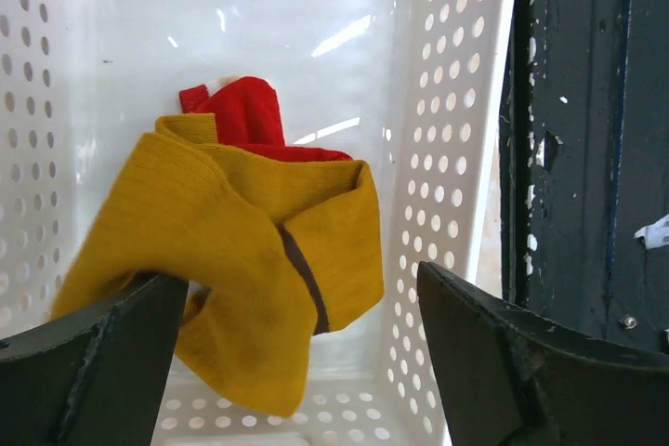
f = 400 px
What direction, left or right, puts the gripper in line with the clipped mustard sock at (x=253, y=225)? left
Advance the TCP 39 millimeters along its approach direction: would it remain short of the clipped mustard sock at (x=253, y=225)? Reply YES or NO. NO
